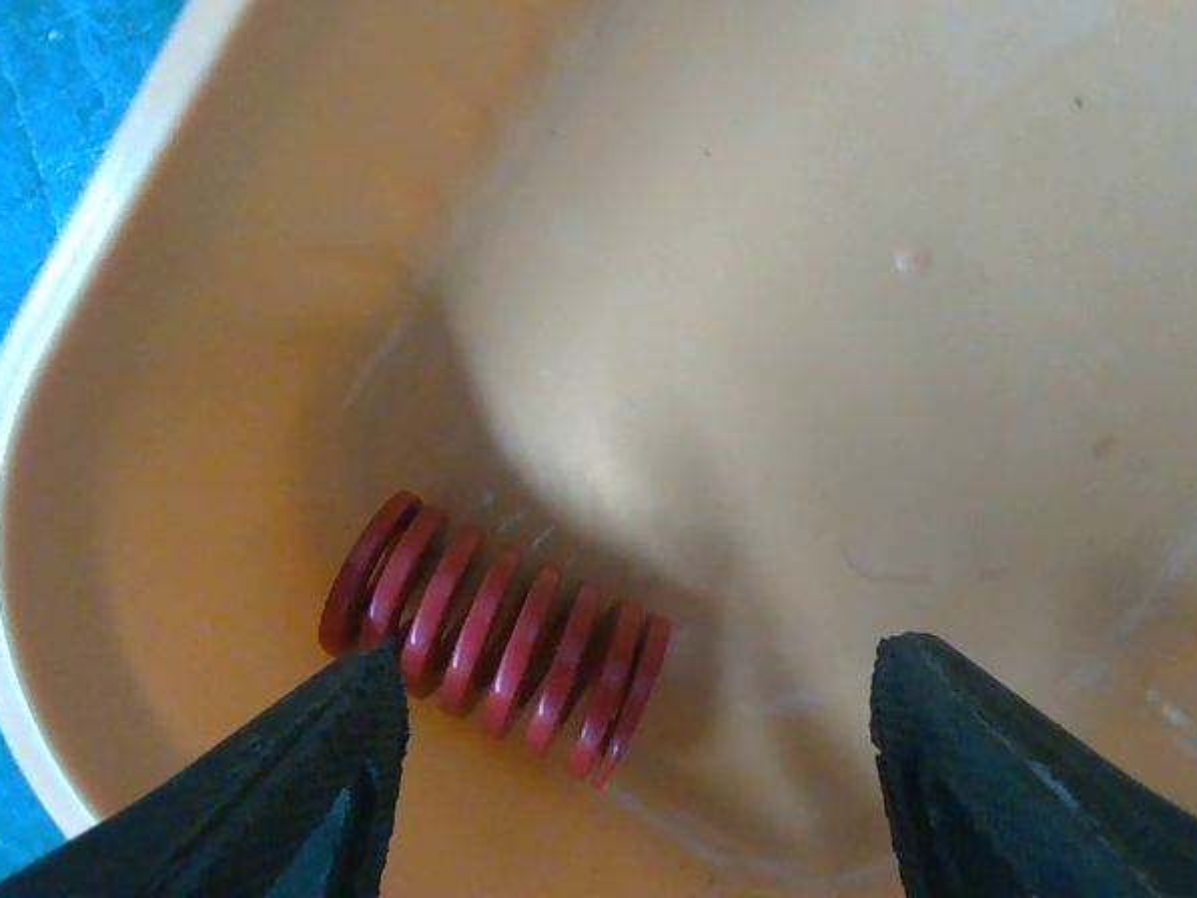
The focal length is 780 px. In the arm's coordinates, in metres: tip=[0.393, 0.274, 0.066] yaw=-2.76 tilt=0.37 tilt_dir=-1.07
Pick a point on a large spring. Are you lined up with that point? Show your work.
Large spring: at (528, 652)
Going straight down, the gripper lands at: (632, 566)
Offset right in the image ≈ -0.017 m
Offset up in the image ≈ -0.009 m
Image right, in the arm's axes = (cos(yaw), sin(yaw)) = (cos(-2.76), sin(-2.76)) = (-0.928, -0.372)
Image up, in the arm's axes = (-sin(yaw), cos(yaw)) = (0.372, -0.928)
Move = offset right × image right + offset up × image up = -0.017 × (-0.928, -0.372) + (-0.009) × (0.372, -0.928) = (0.012, 0.015) m
Goal = tip + move = (0.393, 0.274) + (0.012, 0.015) = (0.405, 0.289) m
Length of the move = √(0.012² + 0.015²) = 0.019 m
Lined up (within 0.02 m)? 0.019 < 0.02, so yes
